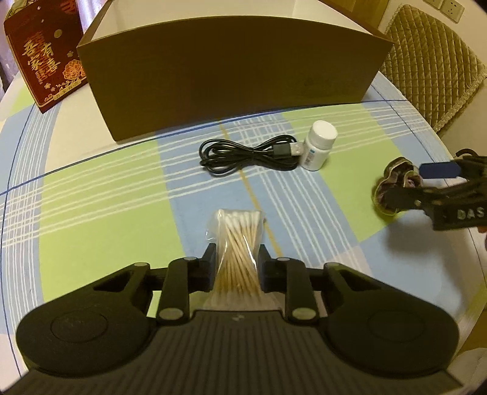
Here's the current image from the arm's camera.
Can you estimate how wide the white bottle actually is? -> 2.6 centimetres.
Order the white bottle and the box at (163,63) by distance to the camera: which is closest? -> The box.
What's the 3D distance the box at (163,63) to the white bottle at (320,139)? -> 15.2 centimetres.
